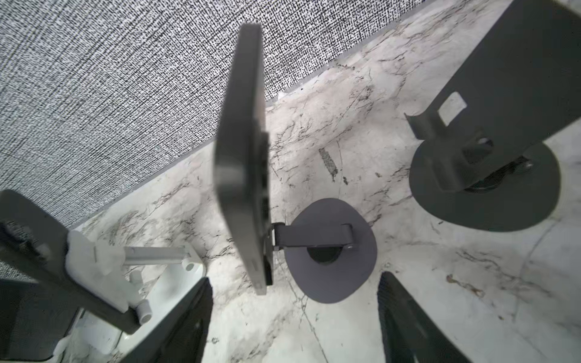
Query: Which lies at the greater depth: the white stand near column 156, row 255 or the dark grey stand near column 330, row 251?
Result: The white stand.
Query: What's the camera depth reading for the surface at column 471, row 268? Use m.
Result: 0.134 meters.
Query: What's the z-distance of the surface at column 436, row 316 from the camera? Use m.
Result: 0.132 meters.
Query: distance from camera to the surface at column 204, row 37? Use m.
Result: 0.299 meters.
Query: Tell me how far into the scene the surface at column 490, row 253 sits, measured from the camera. Use m.
Result: 0.132 meters.
Query: Depth to the surface at column 475, row 322, please. Use m.
Result: 0.123 meters.
Query: what depth is the surface at column 332, row 138 at
Use m.
Result: 0.239 meters.
